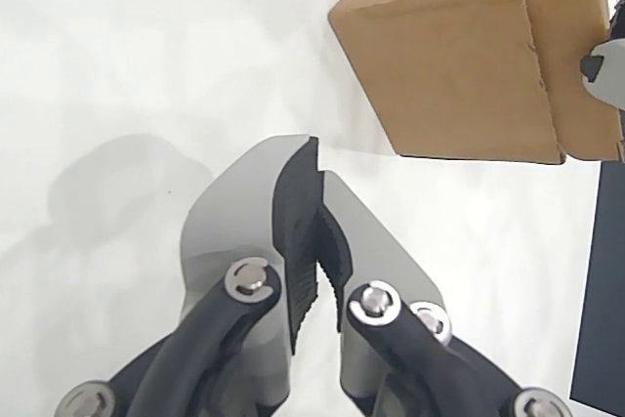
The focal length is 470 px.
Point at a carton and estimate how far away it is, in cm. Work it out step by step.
Pixel: (456, 50)
Opposite edges: (344, 51), (607, 18)
Apparent span = sqrt((607 - 344)**2 + (51 - 18)**2) = 265 px
Physical span ~ 9.5 cm
Depth = focal length * physical span / apparent span = 470 * 9.5 / 265 = 16.8 cm
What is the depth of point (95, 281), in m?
0.133
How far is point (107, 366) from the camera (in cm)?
13.8
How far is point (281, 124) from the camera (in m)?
0.181
